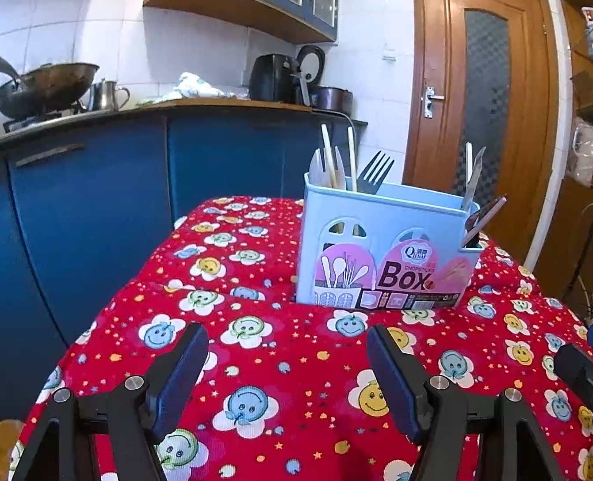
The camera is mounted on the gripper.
Question: Give the depth of point (507,178) relative to the camera. Reply in plain English.
Answer: 112.4 cm.

Question: how about point (372,32), is it farther than 200 cm from the camera
Answer yes or no.
Answer: No.

Question: How long would a straight line from point (212,99) to point (210,335) be? Reply in plain English.
Answer: ~60.3 cm

Question: Is point (212,99) more distant from the camera than 90 cm? Answer yes or no.
Answer: No.

Question: Checking: how far is point (292,196) from my camera right now? Reply in plain English.
Answer: Maybe 110.1 cm.

Question: For this image, determine the depth of point (370,30). Reply in plain English.
Answer: Its depth is about 123.6 cm.

